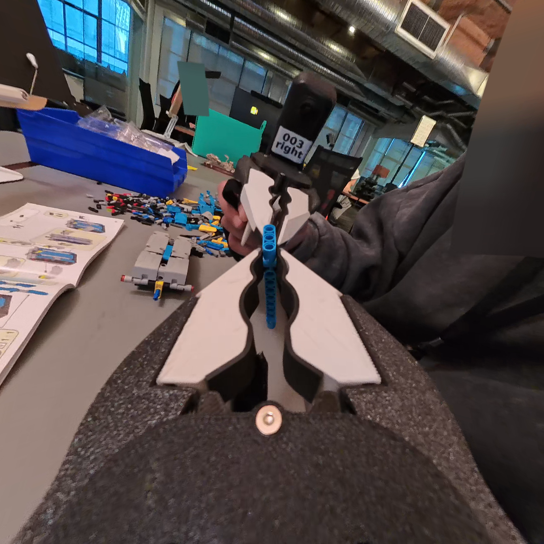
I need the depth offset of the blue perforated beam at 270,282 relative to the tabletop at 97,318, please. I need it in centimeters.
-7.9 centimetres.
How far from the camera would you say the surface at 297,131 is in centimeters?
24.1 centimetres.
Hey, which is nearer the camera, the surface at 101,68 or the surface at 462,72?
The surface at 462,72.
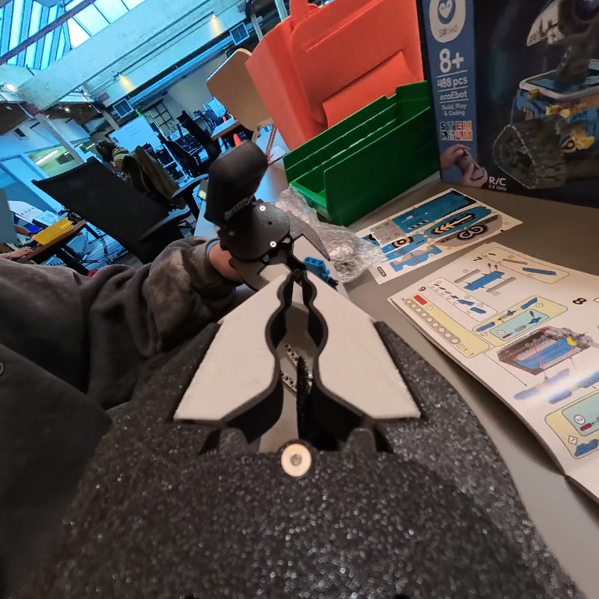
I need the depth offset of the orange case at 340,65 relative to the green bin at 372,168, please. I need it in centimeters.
10.1 centimetres.
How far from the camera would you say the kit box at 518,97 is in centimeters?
24.7 centimetres.
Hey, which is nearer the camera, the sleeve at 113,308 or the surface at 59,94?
The sleeve at 113,308.
